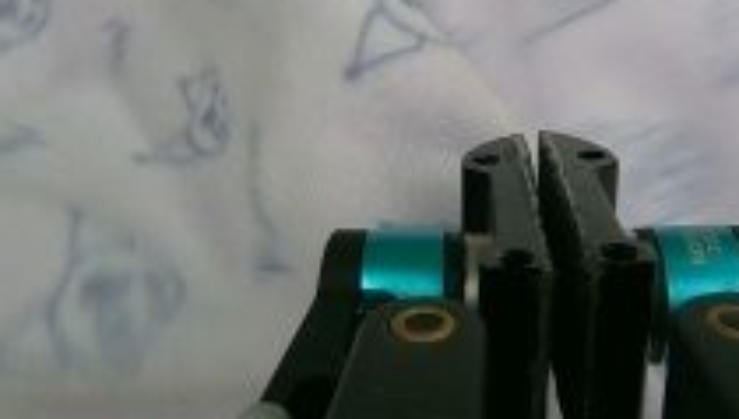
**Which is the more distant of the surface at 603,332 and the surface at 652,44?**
The surface at 652,44.

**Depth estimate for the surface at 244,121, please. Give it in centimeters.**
16.2 cm.

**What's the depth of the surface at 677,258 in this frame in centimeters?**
8.2 cm.

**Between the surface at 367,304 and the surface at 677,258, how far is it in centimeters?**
3.5 cm.

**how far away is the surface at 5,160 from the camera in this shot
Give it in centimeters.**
17.5 cm.

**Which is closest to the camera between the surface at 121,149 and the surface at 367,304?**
The surface at 367,304.

